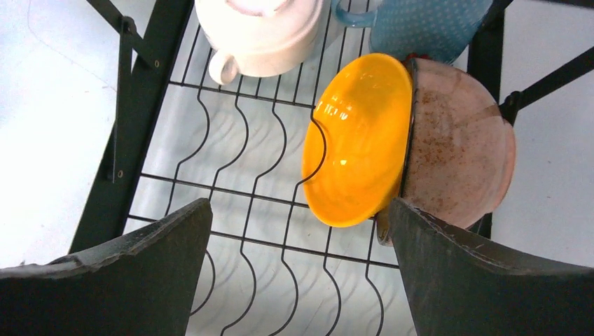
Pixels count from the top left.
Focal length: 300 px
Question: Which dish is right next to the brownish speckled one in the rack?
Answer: The yellow one

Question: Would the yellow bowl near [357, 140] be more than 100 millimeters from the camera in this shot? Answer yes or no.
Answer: yes

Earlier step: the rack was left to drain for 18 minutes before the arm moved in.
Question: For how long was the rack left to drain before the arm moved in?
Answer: The rack was left to drain for 18 minutes.

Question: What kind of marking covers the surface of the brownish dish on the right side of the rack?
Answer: Mottled speckles

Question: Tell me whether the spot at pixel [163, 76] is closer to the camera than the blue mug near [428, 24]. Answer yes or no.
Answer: no

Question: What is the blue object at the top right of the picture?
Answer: It is a blue mug with a handle.

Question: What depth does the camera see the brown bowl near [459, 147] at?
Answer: 154 millimeters

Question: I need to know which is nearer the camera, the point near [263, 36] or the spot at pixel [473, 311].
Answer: the spot at pixel [473, 311]

